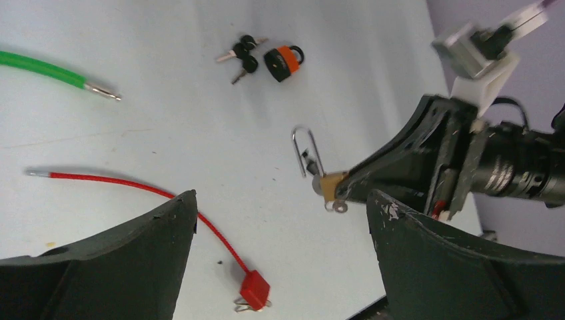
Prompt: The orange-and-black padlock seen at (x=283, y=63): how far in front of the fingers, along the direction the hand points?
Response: 28.8 cm.

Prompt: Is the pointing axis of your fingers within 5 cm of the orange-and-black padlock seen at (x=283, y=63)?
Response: No.

